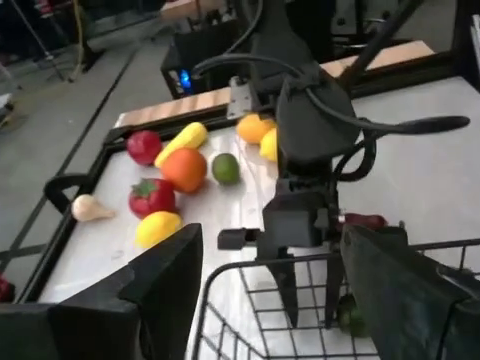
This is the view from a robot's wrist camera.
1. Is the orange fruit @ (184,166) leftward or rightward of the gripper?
left
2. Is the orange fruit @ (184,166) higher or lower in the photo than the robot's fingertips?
higher
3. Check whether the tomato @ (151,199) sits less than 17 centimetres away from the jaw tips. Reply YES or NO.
NO
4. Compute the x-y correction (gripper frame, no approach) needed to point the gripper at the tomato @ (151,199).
left 147 millimetres, down 132 millimetres
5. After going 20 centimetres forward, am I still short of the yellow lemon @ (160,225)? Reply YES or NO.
YES
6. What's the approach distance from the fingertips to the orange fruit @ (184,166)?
402 millimetres
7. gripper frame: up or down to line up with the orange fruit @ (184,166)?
down
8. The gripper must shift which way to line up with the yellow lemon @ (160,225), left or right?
left
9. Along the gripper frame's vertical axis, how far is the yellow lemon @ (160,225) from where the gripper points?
down 156 millimetres
